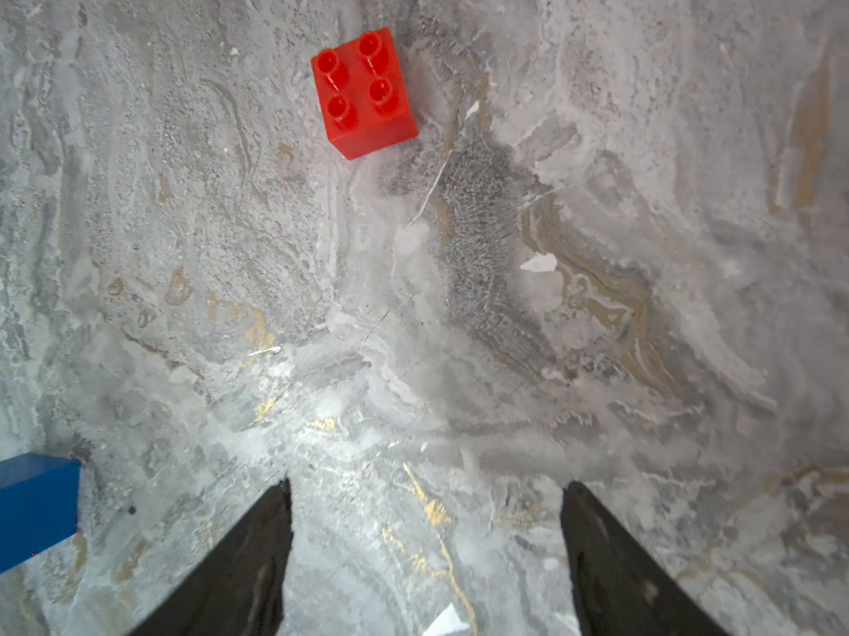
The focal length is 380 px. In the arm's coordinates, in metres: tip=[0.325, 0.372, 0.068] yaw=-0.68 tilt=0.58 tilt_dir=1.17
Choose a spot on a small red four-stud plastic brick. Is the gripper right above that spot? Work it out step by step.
Small red four-stud plastic brick: pixel (363, 92)
Where the gripper would land: (455, 443)
Offset right in the picture ~ -0.031 m
Offset up in the picture ~ 0.121 m
Picture right, in the arm's axes = (cos(yaw), sin(yaw)) = (cos(-0.68), sin(-0.68)) = (0.778, -0.629)
Picture up, in the arm's axes = (-sin(yaw), cos(yaw)) = (0.629, 0.778)
Move = offset right * picture right + offset up * picture up = -0.031 * (0.778, -0.629) + 0.121 * (0.629, 0.778) = (0.052, 0.114) m
Target = tip + move = (0.325, 0.372) + (0.052, 0.114) = (0.377, 0.486) m
Length of the move = sqrt(0.052**2 + 0.114**2) = 0.125 m
Lined up (within 0.02 m)? 0.125 >= 0.02, so no
